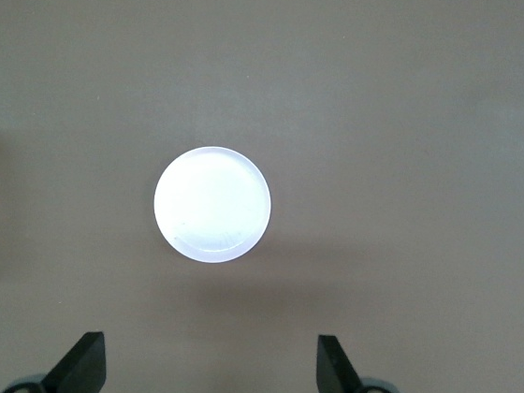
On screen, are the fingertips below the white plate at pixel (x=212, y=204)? yes
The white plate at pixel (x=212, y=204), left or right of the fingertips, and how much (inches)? 1.0in left
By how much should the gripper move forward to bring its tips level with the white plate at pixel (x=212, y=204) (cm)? ~42.8cm
